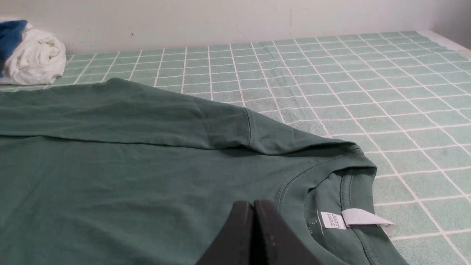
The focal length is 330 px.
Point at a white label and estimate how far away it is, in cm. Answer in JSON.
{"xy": [332, 220], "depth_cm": 30.6}
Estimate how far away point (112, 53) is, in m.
0.76
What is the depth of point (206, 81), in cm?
60.8
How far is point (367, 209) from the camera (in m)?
0.32
